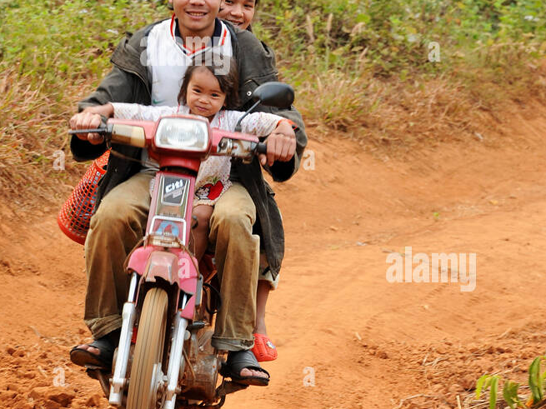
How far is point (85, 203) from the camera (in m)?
9.664
